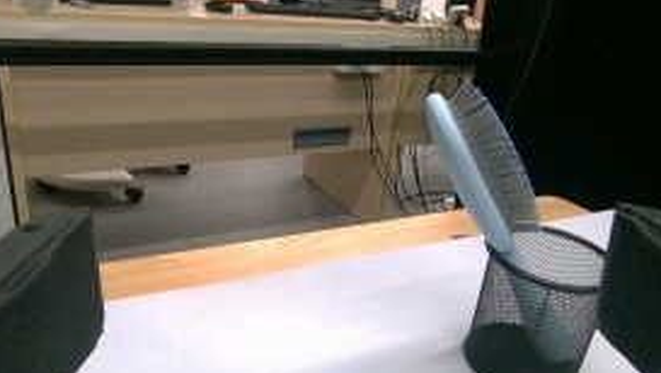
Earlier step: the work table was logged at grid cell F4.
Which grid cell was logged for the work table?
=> Grid cell F4
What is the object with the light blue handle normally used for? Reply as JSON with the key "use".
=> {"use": "brushing and detangling hair"}
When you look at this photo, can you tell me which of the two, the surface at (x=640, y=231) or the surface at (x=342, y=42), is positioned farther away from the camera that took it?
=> The surface at (x=342, y=42)
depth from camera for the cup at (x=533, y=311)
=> Around 0.36 m
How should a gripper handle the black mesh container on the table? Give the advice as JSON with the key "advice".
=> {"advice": "Grip it gently so the mesh doesn't bend, and keep it upright so its contents don't tip out."}
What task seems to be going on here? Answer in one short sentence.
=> The gripper seems to be either putting a hairbrush into a mesh holder or about to take it out.
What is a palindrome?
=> A palindrome is a word or phrase that reads the same forwards and backwards.
